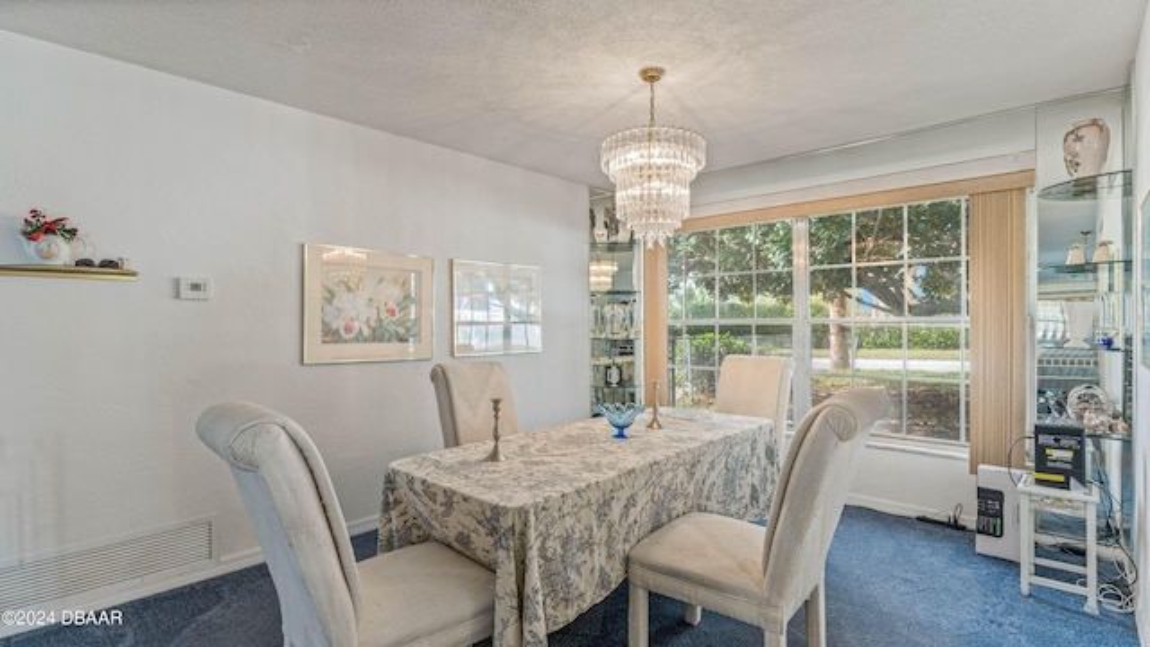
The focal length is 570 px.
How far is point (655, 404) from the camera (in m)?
2.852
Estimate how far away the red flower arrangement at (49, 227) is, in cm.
231.1
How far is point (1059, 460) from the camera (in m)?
2.623
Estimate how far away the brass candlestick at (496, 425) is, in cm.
219.4
